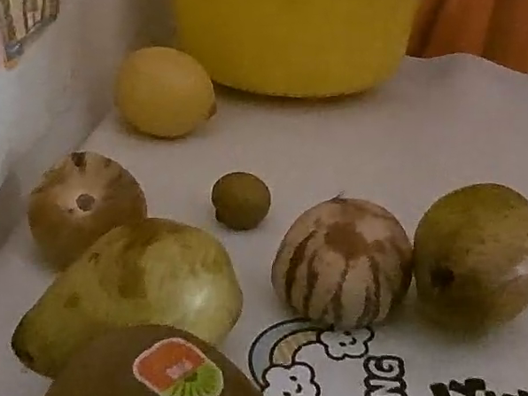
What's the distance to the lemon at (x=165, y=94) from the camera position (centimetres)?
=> 37.2
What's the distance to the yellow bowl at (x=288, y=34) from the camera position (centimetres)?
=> 39.3
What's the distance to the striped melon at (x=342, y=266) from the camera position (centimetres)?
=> 22.8
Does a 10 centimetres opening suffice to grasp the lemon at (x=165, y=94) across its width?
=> yep
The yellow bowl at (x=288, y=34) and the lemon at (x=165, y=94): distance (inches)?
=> 3.5
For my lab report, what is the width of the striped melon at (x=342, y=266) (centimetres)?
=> 4.9
